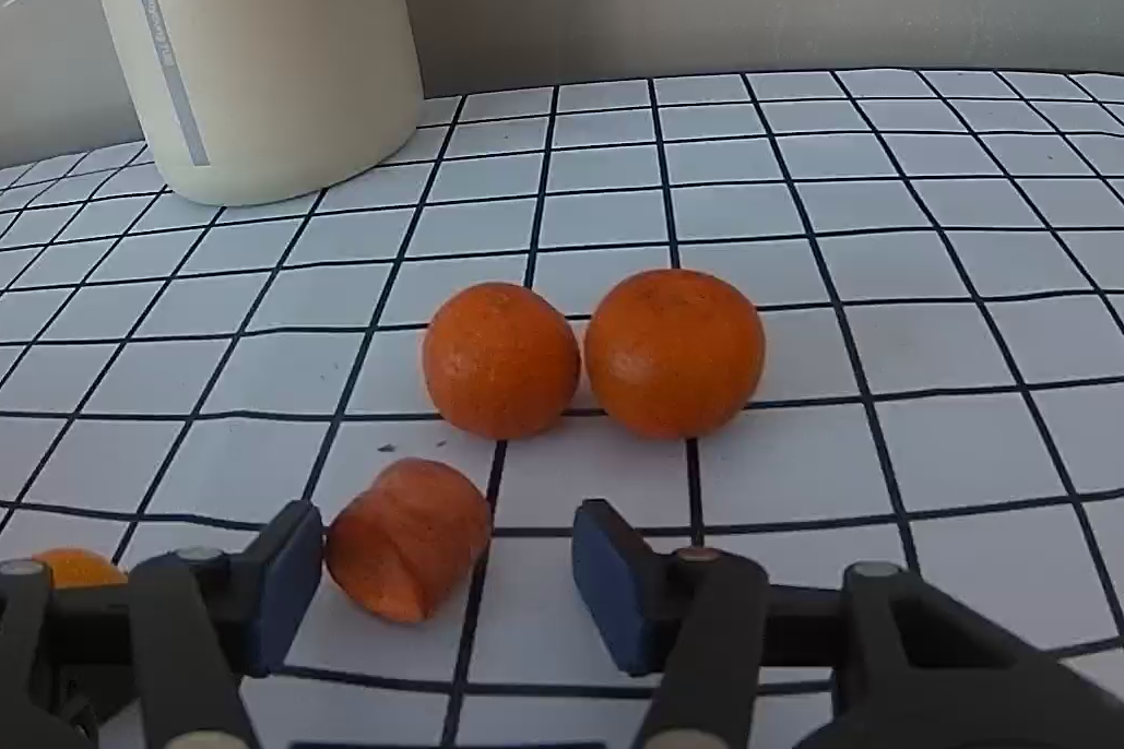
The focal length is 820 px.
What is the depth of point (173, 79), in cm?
31.0
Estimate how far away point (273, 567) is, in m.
0.11
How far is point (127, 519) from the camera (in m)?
0.21
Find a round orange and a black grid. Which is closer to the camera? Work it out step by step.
Round orange: at (672, 343), depth ≈ 17.8 cm
Black grid: at (1054, 309), depth ≈ 20.0 cm
Comparison: 17.8 < 20.0
Closer: round orange
